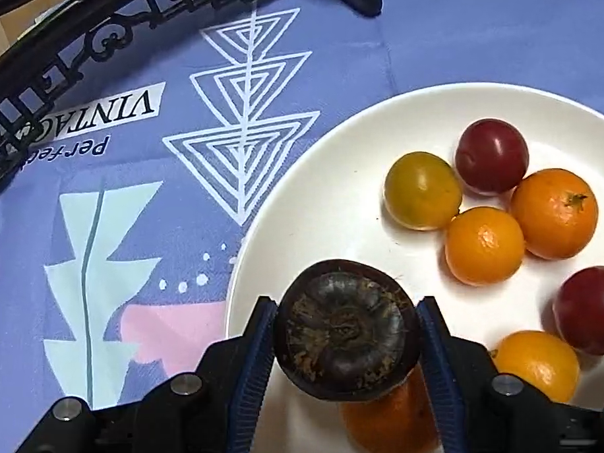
**Switching this landscape shot to portrait by rotating it 90 degrees to the left, is the oranges at pixel [553, 212] above or below the mangosteen at pixel [347, 329]?**
above

**If a sideways scanning beam hits the oranges at pixel [553, 212] after the mangosteen at pixel [347, 329], is it travelling toward the left or right?**
right

